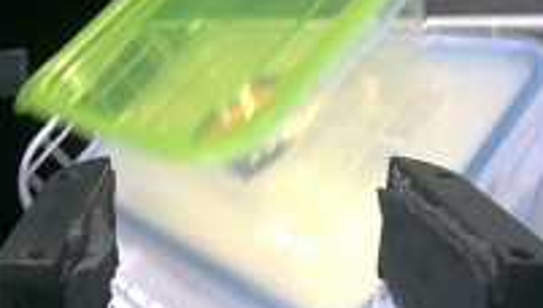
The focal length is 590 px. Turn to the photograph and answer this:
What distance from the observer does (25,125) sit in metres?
1.174

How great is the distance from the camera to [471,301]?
3.22 inches

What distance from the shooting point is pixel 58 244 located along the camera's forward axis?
0.252 ft

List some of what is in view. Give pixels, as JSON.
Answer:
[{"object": "box", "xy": [441, 155]}]

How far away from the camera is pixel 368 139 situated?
20.9cm

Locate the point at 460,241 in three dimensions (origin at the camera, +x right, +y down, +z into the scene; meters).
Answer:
(0.026, 0.012, 0.085)

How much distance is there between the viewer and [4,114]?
1140 mm

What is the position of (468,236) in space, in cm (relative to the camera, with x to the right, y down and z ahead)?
(2.7, 1.1, 8.4)

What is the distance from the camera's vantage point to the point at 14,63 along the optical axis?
0.951ft

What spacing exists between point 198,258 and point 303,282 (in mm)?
45

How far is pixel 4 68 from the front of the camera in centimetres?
29.1

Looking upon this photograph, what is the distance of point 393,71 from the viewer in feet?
0.719
